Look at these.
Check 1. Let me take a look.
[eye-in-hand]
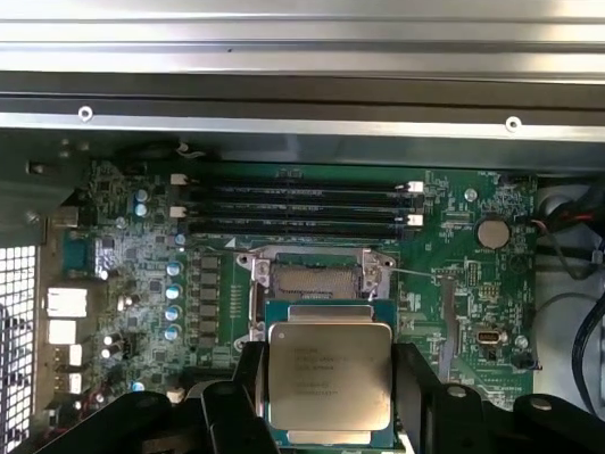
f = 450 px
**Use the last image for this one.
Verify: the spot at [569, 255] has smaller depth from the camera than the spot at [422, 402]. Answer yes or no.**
no

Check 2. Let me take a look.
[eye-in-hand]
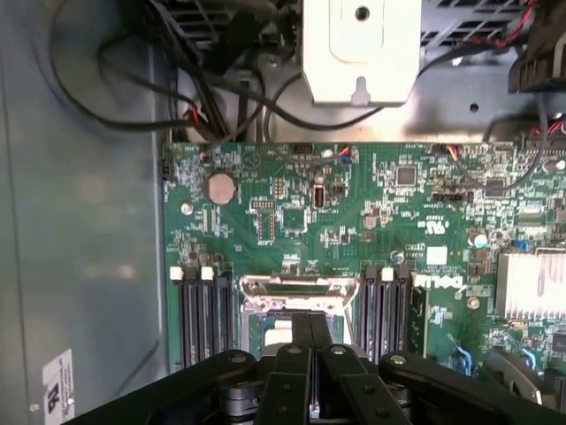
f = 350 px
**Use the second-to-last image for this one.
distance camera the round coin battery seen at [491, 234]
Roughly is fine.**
Roughly 288 mm.

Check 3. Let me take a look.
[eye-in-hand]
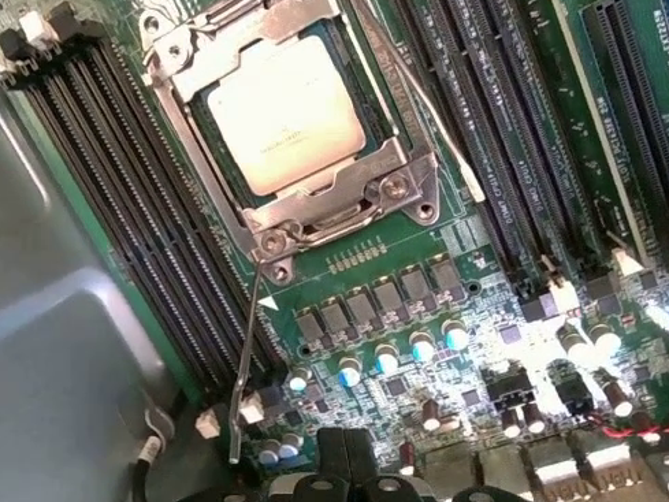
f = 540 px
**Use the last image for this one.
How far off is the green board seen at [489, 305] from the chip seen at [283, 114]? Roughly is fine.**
Estimated: 97 mm.

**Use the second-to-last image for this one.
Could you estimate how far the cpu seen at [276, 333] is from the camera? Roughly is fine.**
235 mm from the camera.

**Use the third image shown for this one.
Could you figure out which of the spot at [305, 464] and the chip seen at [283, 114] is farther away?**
The spot at [305, 464] is farther.

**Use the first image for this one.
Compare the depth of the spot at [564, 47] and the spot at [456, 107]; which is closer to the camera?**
That would be the spot at [456, 107].

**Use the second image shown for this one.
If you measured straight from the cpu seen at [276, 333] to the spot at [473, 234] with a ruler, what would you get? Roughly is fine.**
Estimated: 148 mm.

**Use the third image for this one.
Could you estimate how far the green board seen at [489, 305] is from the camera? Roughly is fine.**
About 193 mm from the camera.

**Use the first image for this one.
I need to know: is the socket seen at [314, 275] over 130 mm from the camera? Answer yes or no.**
yes

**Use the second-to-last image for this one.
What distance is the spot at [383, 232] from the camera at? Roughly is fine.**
Roughly 233 mm.

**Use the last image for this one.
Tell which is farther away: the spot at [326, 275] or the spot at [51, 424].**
The spot at [326, 275], I'd say.

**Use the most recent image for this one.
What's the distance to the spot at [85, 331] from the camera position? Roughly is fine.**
The spot at [85, 331] sits about 188 mm away.

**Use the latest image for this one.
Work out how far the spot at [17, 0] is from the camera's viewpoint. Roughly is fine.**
The depth is 181 mm.

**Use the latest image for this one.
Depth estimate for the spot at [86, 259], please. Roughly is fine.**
Roughly 200 mm.

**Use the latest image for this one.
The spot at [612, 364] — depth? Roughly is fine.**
193 mm.

